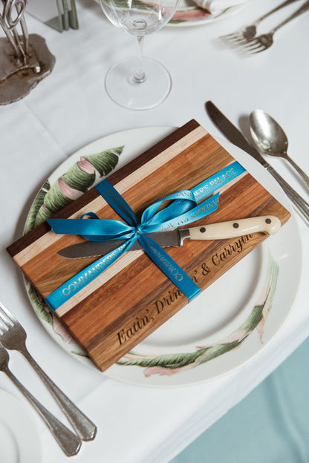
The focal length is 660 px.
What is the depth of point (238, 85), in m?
0.790
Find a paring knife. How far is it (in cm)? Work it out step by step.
Location: (180, 235)
Edges: (57, 253), (280, 222)
Span in the image = √((280 − 57)² + (253 − 222)²) = 225 px
Physical span ≈ 21.4 cm
Depth = focal length × physical span / span in the image = 660 × 21.4 / 225 = 62.8 cm
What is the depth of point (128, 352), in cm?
59.7
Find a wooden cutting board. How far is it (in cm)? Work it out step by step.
Location: (134, 271)
Edges: (61, 318), (232, 160)
Span in the image = √((232 − 61)² + (318 − 160)²) = 233 px
Physical span ≈ 22.0 cm
Depth = focal length × physical span / span in the image = 660 × 22.0 / 233 = 62.3 cm
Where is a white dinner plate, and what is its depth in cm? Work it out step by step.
Location: (215, 307)
Edges: (153, 127), (222, 372)
Span in the image = √((222 − 153)² + (372 − 127)²) = 255 px
Physical span ≈ 24.0 cm
Depth = focal length × physical span / span in the image = 660 × 24.0 / 255 = 62.1 cm
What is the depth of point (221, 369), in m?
0.589
